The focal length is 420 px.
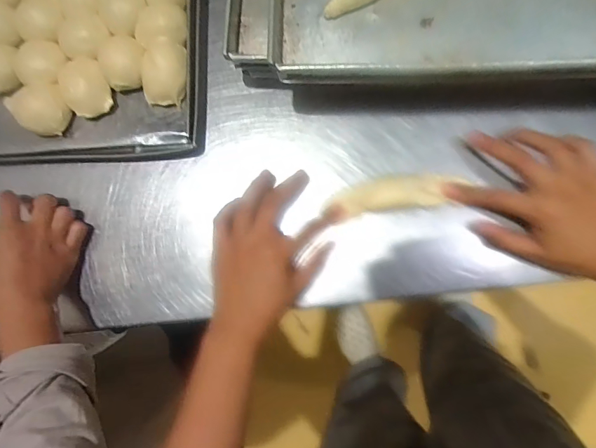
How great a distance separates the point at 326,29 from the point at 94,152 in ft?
0.85

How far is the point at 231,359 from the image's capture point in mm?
350

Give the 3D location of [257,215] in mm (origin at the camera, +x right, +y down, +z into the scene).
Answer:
(-37, -8, 382)

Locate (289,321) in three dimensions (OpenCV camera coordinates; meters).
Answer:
(-0.024, 0.290, 1.237)

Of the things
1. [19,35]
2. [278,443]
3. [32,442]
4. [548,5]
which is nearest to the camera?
[32,442]

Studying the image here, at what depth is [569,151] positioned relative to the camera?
14.28 inches

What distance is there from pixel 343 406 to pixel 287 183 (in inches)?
19.38

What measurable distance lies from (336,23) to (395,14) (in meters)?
0.05

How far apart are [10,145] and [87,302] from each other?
17.6cm

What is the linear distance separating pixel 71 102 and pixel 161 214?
0.457ft

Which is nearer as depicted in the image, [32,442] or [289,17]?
[32,442]

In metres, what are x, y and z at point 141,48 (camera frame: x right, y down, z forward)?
(-0.155, -0.174, 0.414)

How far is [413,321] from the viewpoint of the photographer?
1.17 m

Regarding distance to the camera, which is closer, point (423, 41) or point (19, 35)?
point (423, 41)

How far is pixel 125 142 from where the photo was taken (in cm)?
42.6

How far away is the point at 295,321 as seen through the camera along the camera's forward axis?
4.047 feet

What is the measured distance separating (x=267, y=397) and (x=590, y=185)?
113.0 cm

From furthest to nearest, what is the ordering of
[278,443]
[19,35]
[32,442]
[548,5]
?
[278,443], [19,35], [548,5], [32,442]

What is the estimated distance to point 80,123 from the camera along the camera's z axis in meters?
0.42

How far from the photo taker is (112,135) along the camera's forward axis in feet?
1.40

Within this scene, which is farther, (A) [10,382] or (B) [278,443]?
(B) [278,443]

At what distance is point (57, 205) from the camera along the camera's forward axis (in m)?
0.41

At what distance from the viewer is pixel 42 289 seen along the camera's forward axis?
0.37 meters
